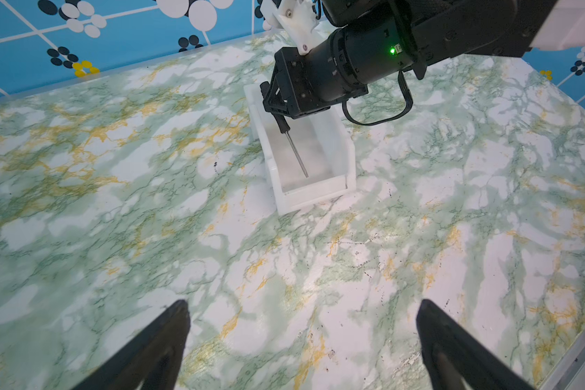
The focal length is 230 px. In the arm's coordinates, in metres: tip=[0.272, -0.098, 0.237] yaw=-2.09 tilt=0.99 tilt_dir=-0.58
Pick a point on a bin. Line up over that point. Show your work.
Bin: pixel (314, 195)
Where the gripper would land: (278, 320)
Gap right in the image ≈ 0.046 m
Gap up in the image ≈ 0.146 m
Image right, in the arm's axes = (cos(yaw), sin(yaw)) = (cos(-2.09), sin(-2.09)) = (-0.496, -0.868)
Image up, in the arm's axes = (-sin(yaw), cos(yaw)) = (0.868, -0.496)
Move = gap right × image right + gap up × image up = 0.046 × (-0.496, -0.868) + 0.146 × (0.868, -0.496) = (0.104, -0.112) m
New position = tip + move = (0.272, -0.098) + (0.104, -0.112) = (0.376, -0.210) m
Length of the move = √(0.104² + (-0.112)²) = 0.153 m
Lined up before moving (within 0.02 m)? 0.153 ≥ 0.02, so no
